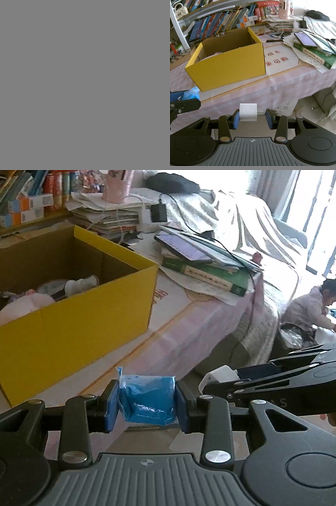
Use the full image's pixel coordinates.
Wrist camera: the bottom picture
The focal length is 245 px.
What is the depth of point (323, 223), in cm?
276.2
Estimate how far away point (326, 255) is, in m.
2.981
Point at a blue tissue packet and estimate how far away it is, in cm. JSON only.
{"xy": [147, 400], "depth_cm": 13.1}
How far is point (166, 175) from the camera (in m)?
1.247
